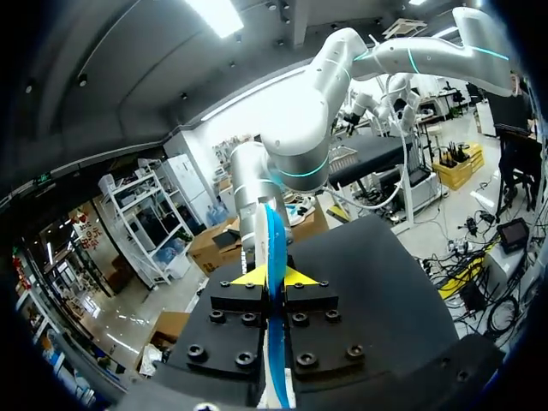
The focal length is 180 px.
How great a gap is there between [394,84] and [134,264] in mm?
4067

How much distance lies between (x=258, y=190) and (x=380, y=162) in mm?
1021

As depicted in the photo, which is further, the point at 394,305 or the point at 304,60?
the point at 304,60

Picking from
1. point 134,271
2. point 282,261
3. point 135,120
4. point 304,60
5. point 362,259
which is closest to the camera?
point 282,261

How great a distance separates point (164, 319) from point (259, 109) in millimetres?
4611

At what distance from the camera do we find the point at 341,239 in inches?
20.76

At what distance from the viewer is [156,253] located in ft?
8.29

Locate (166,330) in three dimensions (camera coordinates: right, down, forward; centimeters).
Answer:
(-84.6, 101.2, 93.4)

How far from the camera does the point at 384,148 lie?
3.527 feet

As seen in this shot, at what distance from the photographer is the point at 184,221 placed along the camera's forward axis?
3476 millimetres

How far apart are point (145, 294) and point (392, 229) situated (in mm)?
3893

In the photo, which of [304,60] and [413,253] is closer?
[413,253]

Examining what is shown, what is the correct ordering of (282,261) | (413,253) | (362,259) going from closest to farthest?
(282,261) → (362,259) → (413,253)

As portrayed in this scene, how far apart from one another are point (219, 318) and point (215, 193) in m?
4.69

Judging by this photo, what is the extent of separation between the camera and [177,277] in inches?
97.50

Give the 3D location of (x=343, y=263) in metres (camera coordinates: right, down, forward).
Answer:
(0.179, 0.165, 0.432)

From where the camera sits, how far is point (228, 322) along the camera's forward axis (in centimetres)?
6.3

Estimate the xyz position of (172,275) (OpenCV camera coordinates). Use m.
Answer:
(-1.712, 1.240, 2.468)

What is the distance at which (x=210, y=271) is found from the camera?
1.75 m

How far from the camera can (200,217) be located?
376.9 cm

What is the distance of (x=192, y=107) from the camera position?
3.83m

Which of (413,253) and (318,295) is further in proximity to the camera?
(413,253)

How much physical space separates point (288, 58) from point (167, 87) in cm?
279.8
